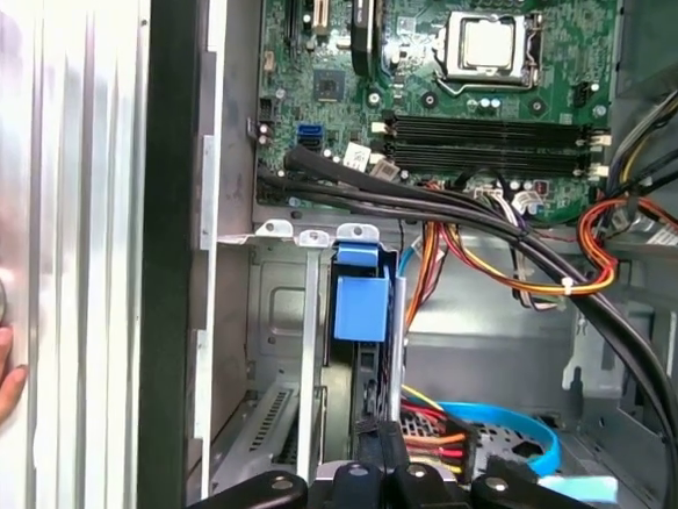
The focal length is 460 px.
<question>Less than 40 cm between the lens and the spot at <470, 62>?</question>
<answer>Yes.</answer>
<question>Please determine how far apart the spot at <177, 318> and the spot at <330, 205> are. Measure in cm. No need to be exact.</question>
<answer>Roughly 12 cm in a straight line.</answer>
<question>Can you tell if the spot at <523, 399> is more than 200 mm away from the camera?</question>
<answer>Yes.</answer>
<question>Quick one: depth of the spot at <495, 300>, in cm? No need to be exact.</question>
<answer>The spot at <495, 300> sits about 34 cm away.</answer>
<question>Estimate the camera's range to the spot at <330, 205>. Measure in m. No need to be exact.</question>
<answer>Somewhere near 0.26 m.</answer>
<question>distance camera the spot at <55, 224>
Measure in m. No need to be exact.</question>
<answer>Roughly 0.36 m.</answer>
